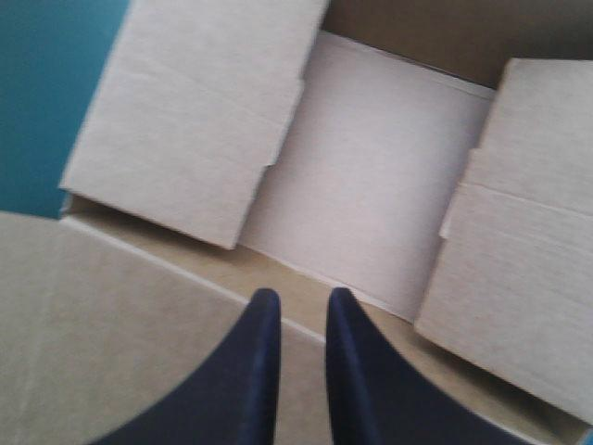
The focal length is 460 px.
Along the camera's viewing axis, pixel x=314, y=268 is 324 millimeters out.
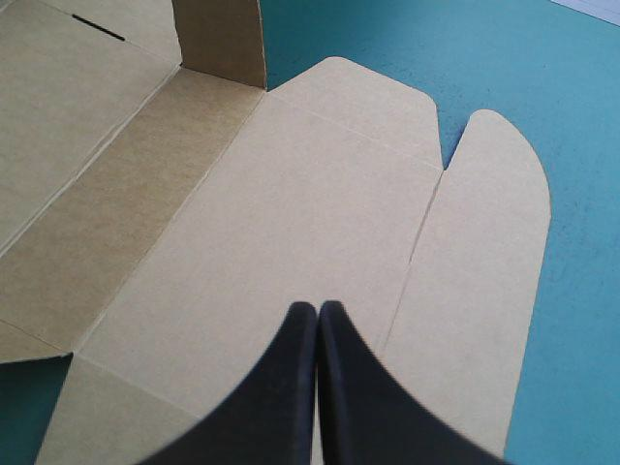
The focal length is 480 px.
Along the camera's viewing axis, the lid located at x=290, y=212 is 400 millimeters out.
